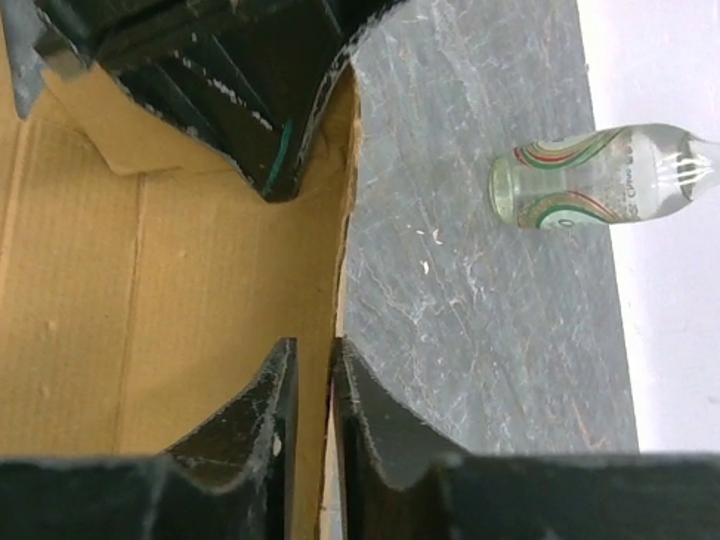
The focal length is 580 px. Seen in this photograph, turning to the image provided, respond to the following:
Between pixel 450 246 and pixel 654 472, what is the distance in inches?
14.77

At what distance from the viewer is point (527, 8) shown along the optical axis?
1.660ft

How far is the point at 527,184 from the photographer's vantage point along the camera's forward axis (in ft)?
1.386

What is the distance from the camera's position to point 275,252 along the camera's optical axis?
0.205 metres

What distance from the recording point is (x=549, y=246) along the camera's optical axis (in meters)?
0.531

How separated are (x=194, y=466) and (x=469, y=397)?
37.0 cm

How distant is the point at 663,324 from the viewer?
0.690 metres

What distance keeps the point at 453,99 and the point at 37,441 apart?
0.334m

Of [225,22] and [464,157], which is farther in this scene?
[464,157]

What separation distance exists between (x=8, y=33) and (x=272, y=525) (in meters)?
0.199

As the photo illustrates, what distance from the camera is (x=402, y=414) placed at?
96mm

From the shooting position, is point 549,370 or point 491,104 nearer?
point 491,104

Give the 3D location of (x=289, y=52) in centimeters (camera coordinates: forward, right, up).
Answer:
(15.1, -1.9, 5.7)

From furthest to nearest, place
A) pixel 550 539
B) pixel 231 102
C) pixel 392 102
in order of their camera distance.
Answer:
1. pixel 392 102
2. pixel 231 102
3. pixel 550 539

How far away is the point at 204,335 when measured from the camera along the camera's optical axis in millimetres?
216

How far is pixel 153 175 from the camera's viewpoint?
0.732 feet

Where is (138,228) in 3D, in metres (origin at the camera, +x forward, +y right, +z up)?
(0.226, -0.089, 0.017)

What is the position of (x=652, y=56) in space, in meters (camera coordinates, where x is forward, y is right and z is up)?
(0.595, 0.290, 0.212)

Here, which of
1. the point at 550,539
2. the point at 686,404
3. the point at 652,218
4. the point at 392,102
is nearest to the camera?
the point at 550,539

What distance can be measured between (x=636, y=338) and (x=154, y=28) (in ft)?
2.302

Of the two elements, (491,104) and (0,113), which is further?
(491,104)

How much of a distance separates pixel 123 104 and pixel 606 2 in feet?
1.853

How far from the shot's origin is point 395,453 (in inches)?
3.08
